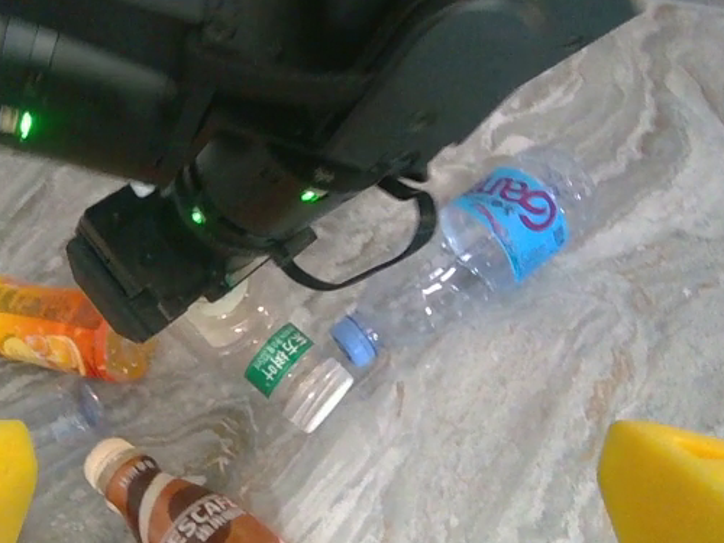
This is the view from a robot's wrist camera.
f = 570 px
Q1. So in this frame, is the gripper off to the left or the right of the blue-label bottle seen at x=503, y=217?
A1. Left

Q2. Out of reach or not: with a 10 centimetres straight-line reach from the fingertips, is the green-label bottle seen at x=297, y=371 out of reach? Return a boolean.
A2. True

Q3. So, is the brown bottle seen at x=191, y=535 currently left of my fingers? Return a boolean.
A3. True

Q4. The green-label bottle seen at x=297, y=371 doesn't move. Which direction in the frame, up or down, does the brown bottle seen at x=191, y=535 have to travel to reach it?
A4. Up

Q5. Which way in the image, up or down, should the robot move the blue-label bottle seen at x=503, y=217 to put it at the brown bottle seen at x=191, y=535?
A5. Down

